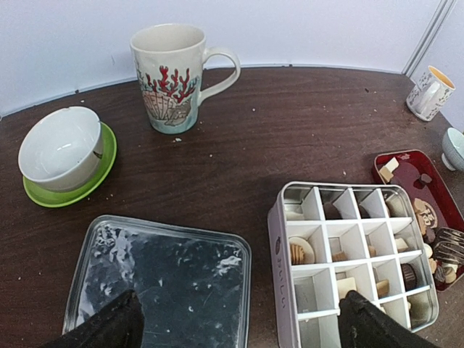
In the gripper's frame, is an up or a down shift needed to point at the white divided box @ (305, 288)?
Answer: Down.
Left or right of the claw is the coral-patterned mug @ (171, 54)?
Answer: Left.
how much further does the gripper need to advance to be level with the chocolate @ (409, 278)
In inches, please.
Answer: Around 4.1 inches.
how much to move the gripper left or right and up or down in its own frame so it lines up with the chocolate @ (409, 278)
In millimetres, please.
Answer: Right by 211 millimetres, down by 121 millimetres.
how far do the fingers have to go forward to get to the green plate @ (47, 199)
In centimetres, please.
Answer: Around 14.7 centimetres.
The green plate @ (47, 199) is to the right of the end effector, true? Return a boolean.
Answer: False
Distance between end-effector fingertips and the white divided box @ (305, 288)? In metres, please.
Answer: Around 0.181 metres.
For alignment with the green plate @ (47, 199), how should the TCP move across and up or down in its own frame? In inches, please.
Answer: Left by 9.6 inches, down by 1.4 inches.
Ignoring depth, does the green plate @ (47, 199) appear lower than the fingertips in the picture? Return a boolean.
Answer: False.
